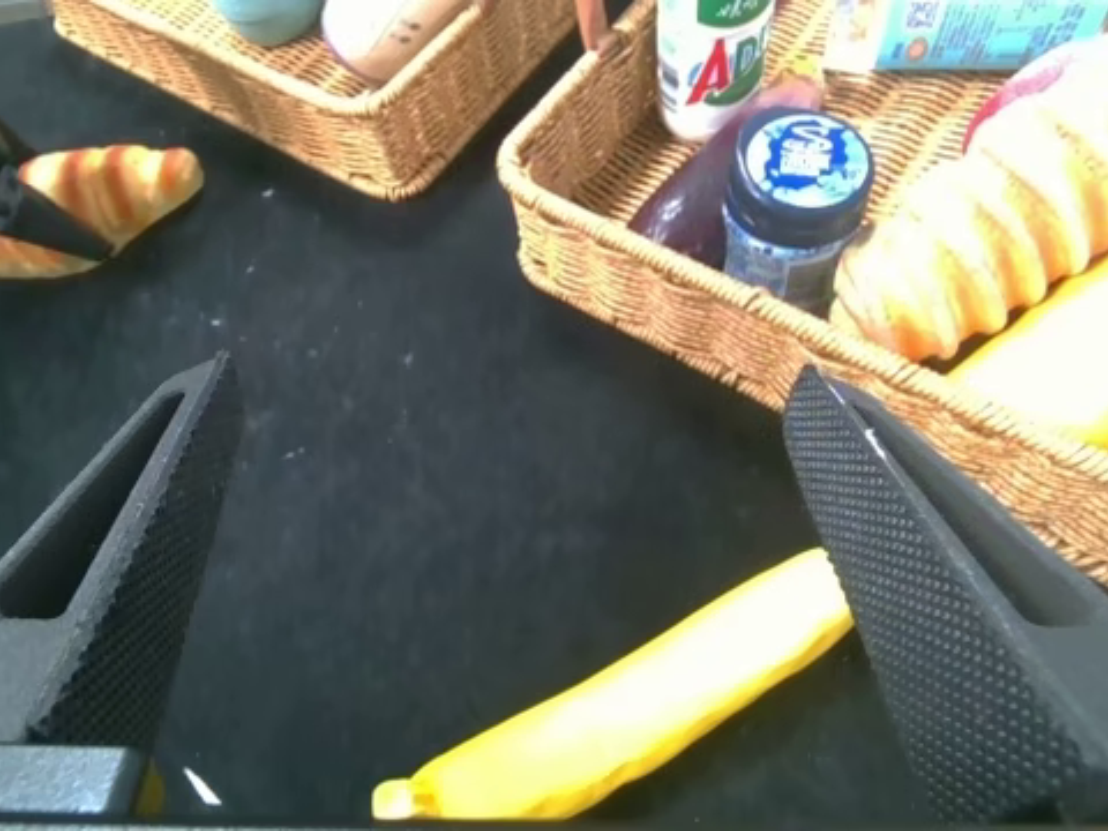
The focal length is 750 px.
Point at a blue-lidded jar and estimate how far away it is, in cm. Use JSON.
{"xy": [802, 174], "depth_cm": 26.3}
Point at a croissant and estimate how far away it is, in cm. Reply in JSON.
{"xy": [1074, 171], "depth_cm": 24.5}
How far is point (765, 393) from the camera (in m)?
0.319
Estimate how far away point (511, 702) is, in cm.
29.6
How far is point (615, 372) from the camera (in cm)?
35.0
